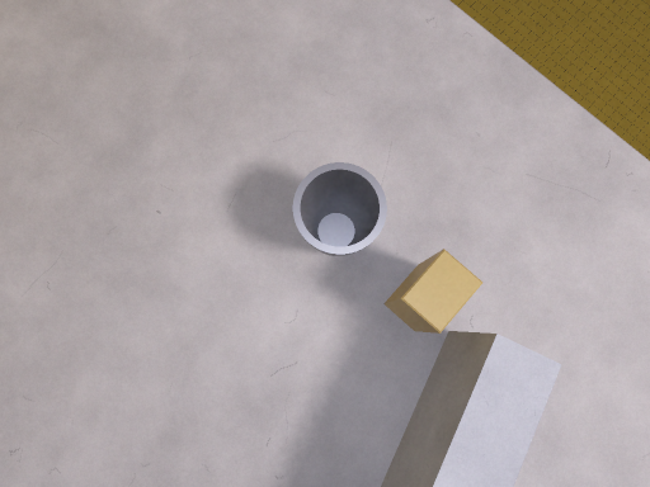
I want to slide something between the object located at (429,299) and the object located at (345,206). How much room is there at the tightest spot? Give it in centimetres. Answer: 3
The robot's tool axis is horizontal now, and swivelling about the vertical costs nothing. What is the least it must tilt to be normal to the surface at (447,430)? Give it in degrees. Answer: 0
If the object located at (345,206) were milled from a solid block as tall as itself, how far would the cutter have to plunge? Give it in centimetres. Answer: 6
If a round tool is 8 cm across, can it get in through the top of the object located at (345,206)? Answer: nope
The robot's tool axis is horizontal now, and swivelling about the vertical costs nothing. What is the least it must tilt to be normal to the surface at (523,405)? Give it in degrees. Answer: 90
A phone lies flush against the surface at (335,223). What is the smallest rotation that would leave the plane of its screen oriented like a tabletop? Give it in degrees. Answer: 0
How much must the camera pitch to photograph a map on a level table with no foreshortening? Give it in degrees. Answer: 9
